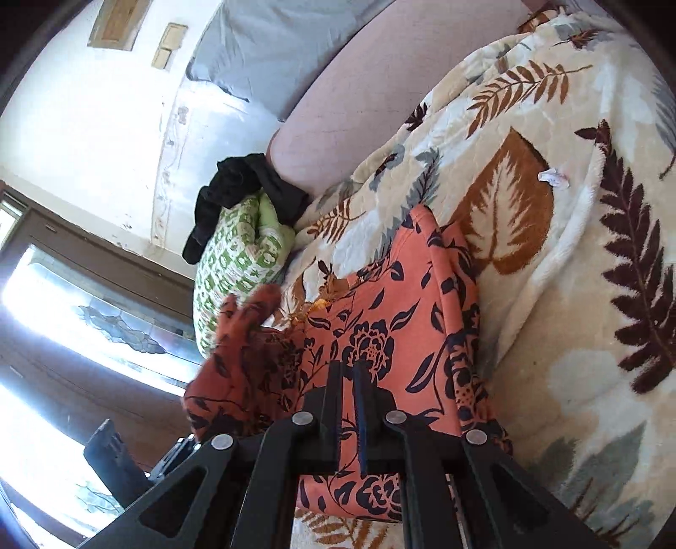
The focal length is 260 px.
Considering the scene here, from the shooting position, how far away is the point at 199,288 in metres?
0.63

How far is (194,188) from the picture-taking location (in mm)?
840

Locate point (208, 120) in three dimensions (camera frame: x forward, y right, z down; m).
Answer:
(0.605, -0.432, -0.567)

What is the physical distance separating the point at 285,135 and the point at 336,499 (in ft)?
2.02

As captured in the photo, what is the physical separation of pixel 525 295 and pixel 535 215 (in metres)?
0.07

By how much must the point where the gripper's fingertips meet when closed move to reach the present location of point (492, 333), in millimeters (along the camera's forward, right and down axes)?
(31, 105, -11)

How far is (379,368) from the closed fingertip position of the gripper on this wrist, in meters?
0.08

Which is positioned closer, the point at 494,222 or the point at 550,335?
the point at 550,335

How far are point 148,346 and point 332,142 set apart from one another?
1168mm

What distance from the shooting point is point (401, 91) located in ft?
1.04

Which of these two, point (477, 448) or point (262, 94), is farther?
point (262, 94)

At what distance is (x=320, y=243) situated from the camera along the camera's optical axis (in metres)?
0.49

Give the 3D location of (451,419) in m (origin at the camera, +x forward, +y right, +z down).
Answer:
(0.112, 0.054, 0.061)

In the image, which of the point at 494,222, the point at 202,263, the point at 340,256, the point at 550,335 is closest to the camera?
the point at 550,335

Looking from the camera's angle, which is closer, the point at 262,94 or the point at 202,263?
the point at 262,94

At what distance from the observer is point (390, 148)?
0.39 m

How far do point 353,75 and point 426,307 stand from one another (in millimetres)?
429

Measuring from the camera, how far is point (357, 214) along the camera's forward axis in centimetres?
41.2

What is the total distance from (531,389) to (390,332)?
12.0cm

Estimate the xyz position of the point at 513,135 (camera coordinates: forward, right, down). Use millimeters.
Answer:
(183, 174, -165)

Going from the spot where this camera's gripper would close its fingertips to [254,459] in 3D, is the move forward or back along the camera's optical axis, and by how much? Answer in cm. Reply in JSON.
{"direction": "back", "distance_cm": 6.5}

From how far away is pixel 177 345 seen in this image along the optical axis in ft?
3.48

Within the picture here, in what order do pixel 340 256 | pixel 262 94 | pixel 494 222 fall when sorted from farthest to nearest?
pixel 262 94
pixel 340 256
pixel 494 222

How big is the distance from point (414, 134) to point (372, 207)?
0.14 m

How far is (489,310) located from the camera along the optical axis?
0.562ft

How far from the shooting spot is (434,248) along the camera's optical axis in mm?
180

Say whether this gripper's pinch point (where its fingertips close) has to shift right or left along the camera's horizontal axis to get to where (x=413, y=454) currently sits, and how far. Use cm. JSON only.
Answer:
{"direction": "right", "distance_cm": 1.9}
